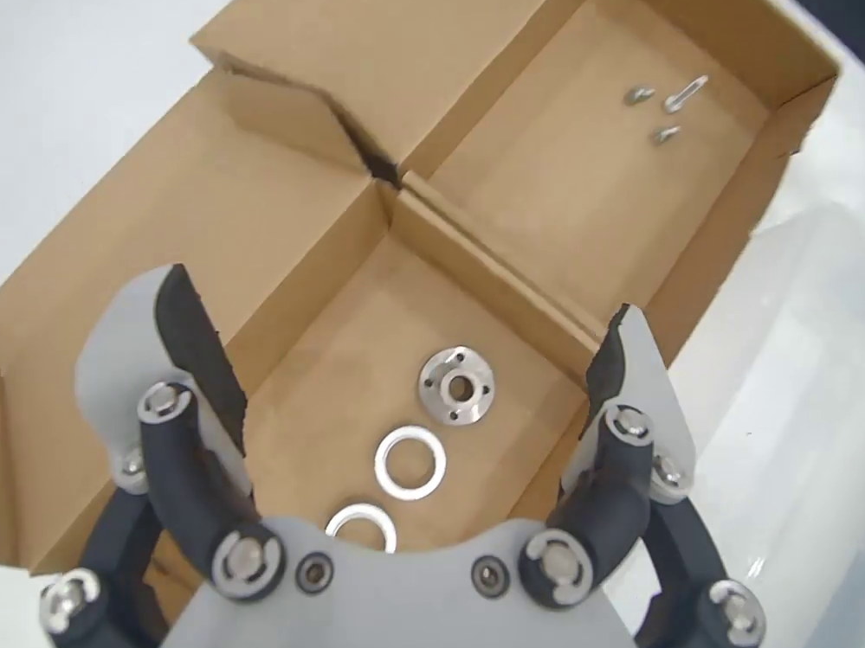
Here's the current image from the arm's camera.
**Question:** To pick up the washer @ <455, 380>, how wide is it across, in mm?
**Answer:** My estimate is 55mm.

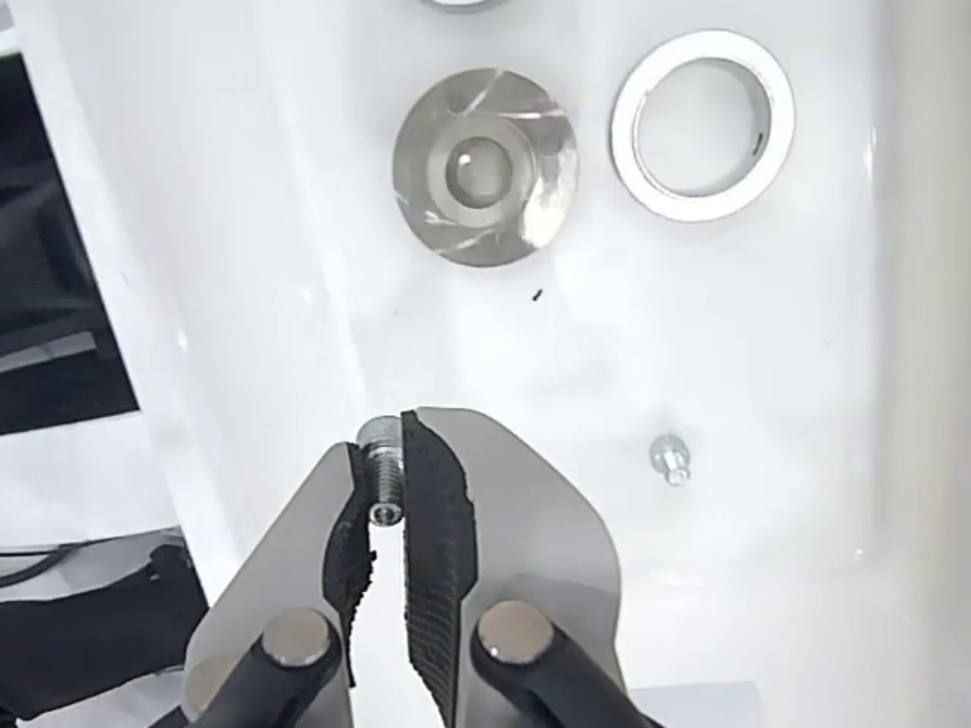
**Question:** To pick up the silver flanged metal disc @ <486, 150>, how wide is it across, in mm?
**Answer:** My estimate is 55mm.

